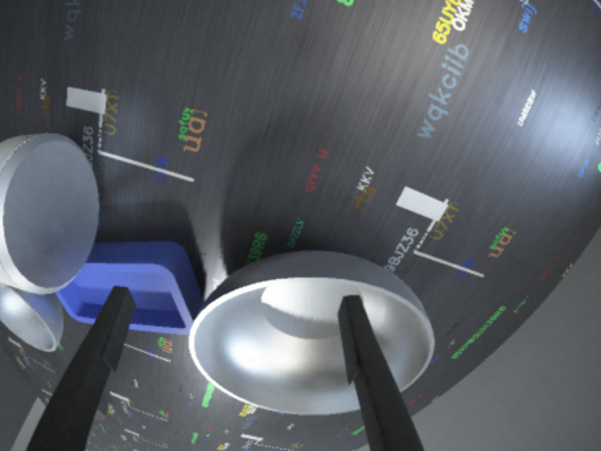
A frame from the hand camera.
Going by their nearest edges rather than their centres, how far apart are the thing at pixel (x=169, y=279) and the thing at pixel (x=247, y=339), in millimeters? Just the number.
12
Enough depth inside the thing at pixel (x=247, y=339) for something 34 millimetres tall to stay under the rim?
yes
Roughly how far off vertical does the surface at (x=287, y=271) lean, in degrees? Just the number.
1
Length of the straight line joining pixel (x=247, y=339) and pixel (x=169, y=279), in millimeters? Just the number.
76
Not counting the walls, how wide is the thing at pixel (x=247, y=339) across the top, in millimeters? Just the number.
137
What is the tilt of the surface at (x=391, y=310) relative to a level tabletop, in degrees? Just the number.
37
